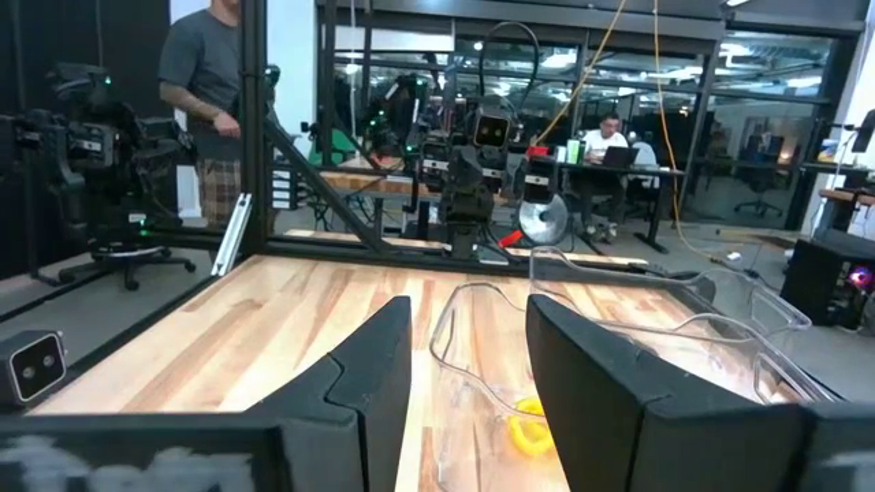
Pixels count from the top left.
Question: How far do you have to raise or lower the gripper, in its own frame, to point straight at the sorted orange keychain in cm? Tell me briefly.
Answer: Just 22.0 cm down.

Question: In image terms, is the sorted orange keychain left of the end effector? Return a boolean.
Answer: false

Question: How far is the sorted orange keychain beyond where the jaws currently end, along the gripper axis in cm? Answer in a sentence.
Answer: That'd be 19.3 cm.

